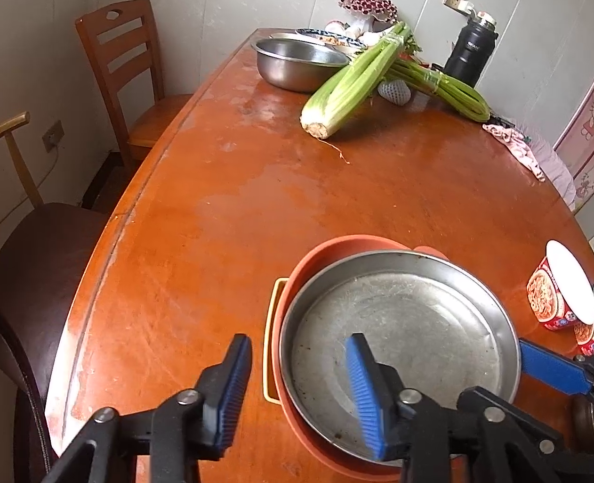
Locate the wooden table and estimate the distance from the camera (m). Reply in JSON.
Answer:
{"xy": [258, 183], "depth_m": 0.266}

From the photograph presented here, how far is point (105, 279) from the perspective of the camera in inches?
6.93

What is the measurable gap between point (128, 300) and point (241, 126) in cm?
24.3

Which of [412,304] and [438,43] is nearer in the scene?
[412,304]

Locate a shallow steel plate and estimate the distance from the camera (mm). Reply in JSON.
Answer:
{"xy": [404, 329], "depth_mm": 151}

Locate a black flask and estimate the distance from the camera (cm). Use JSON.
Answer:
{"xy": [469, 51], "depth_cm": 52.9}

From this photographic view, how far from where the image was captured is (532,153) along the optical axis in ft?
1.704

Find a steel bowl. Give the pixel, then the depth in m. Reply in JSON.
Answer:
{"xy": [300, 62], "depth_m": 0.364}

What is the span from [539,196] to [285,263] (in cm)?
57.0

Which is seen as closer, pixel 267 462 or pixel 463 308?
pixel 267 462

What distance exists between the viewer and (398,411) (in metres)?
0.070

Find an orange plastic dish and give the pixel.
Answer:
(328, 258)

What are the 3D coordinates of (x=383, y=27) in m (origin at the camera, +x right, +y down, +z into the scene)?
(0.291, -0.754, 0.768)

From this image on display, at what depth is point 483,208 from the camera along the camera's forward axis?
0.331 meters

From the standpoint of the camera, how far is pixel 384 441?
6.1 cm

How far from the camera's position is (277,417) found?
0.475 ft

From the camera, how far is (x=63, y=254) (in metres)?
0.479

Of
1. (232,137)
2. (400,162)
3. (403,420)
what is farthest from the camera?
(400,162)

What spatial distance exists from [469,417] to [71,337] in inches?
8.75

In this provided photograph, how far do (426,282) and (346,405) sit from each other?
0.091m

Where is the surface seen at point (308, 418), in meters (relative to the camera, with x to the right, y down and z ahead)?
(0.005, 0.077, 0.110)

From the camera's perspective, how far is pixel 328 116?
309 millimetres
